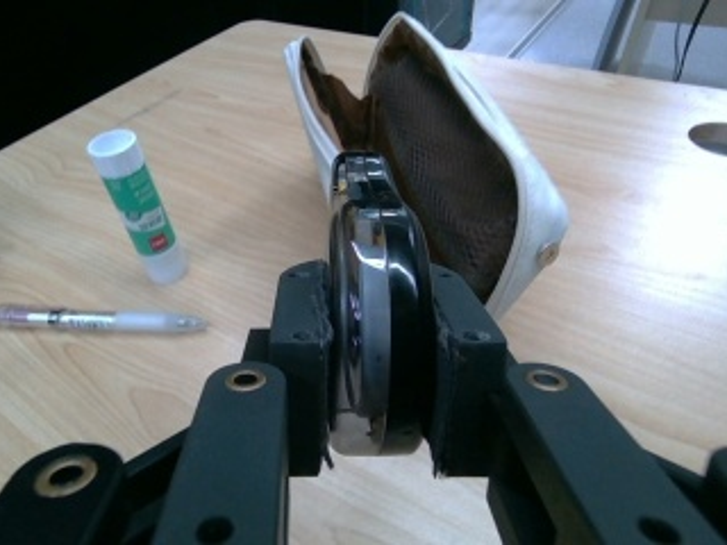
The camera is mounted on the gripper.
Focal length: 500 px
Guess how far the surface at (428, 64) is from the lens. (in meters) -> 0.269 m
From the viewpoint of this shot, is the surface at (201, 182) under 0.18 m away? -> No
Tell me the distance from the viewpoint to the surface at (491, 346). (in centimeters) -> 7.4 cm
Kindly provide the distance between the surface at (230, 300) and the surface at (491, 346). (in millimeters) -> 241 mm
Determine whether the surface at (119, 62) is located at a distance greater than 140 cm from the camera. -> No
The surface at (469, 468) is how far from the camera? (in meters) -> 0.081 m
